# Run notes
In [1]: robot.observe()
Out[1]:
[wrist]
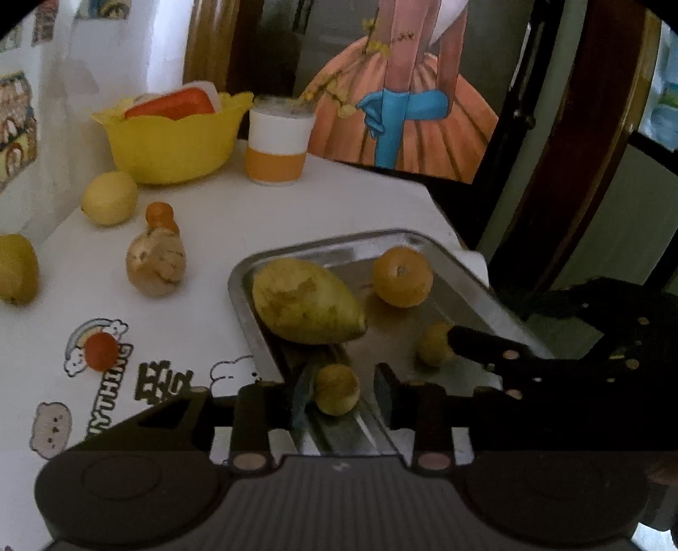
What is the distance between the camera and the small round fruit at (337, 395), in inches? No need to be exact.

6 inches

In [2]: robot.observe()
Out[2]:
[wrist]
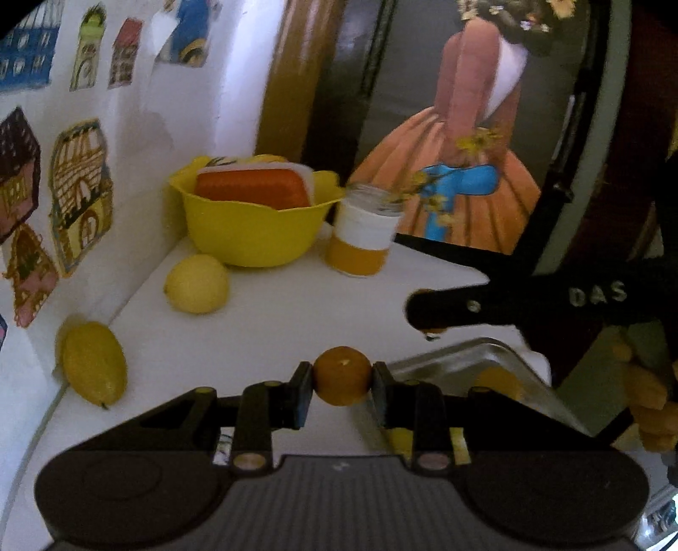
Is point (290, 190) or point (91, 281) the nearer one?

point (91, 281)

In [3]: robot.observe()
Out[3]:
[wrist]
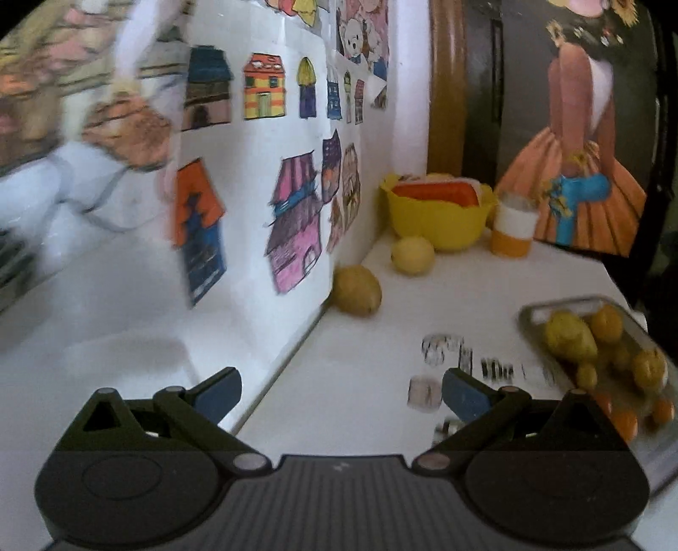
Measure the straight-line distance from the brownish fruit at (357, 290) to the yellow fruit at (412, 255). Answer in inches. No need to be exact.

5 inches

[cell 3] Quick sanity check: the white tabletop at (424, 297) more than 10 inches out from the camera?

yep

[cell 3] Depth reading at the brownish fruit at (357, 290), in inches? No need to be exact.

13 inches

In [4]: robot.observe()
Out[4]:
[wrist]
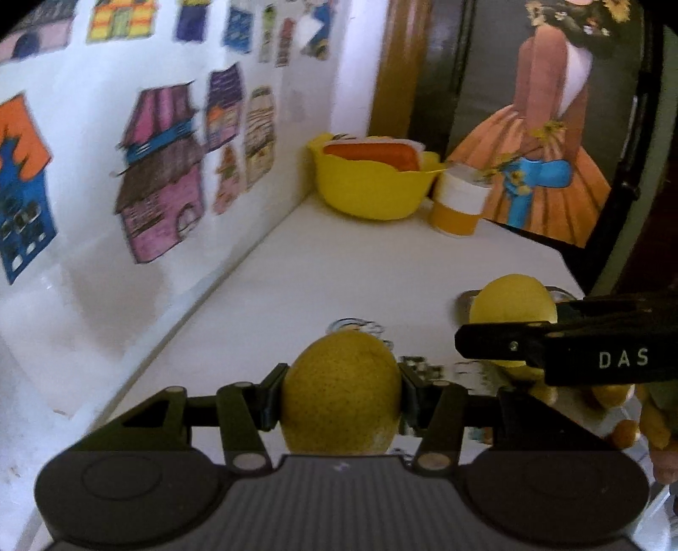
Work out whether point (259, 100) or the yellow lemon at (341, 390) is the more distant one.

point (259, 100)

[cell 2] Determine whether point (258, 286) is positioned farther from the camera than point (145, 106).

yep

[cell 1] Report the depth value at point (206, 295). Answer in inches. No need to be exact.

9 inches

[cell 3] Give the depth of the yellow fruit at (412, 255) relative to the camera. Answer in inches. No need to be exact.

17 inches

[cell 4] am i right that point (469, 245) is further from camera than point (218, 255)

yep

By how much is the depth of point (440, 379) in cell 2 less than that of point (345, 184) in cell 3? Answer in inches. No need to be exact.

2 inches

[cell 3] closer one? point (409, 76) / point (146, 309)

point (146, 309)

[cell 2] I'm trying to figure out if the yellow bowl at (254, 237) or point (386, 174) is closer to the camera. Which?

the yellow bowl at (254, 237)

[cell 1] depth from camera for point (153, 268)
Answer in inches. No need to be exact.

7 inches

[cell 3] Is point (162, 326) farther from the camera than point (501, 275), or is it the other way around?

point (501, 275)

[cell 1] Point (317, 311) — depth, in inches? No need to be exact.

7 inches

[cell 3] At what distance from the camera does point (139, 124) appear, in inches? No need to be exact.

4 inches

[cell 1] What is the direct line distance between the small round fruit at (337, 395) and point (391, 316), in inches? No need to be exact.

4 inches

